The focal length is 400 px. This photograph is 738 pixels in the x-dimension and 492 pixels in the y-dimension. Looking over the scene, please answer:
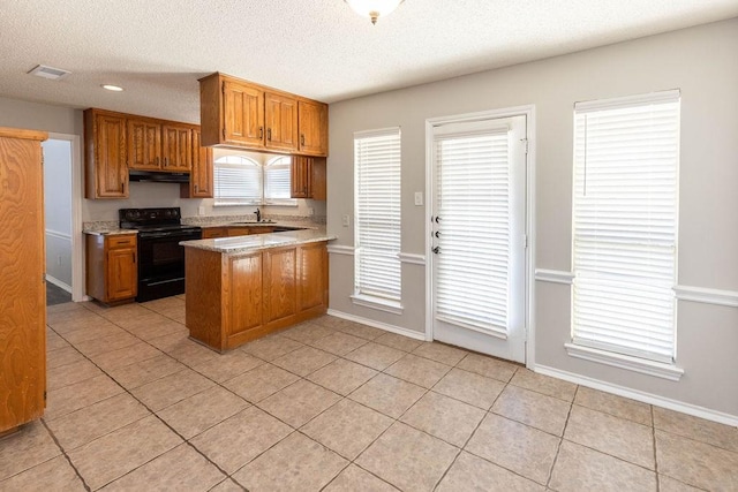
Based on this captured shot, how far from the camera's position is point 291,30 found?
258cm

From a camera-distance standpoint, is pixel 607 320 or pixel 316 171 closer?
pixel 607 320

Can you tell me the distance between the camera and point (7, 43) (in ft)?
9.14

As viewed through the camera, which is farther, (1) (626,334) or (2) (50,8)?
(1) (626,334)

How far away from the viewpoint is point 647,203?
262cm

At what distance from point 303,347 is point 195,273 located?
1.23 metres

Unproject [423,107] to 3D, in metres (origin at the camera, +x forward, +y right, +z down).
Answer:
(3.65, 0.50, -1.27)

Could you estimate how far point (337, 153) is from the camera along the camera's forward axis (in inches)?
174

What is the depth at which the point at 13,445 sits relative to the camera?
2170 mm

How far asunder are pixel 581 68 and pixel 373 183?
2.05 metres

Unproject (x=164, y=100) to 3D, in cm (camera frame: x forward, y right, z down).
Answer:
(439, -226, -160)

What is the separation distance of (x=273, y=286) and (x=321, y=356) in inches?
37.5

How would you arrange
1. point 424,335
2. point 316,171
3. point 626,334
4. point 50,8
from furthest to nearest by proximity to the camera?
point 316,171, point 424,335, point 626,334, point 50,8

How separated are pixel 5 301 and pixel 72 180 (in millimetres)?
3562

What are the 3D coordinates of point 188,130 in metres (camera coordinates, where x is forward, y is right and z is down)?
(5.77, -2.61, -1.67)

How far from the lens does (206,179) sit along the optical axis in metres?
6.07

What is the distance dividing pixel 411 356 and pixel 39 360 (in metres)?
2.55

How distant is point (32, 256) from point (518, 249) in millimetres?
3220

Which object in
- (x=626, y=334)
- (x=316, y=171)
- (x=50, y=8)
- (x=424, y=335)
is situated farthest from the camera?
(x=316, y=171)

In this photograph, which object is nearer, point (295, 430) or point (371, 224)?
point (295, 430)

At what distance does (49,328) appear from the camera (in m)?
4.11

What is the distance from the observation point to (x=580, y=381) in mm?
2924

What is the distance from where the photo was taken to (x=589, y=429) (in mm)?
2357
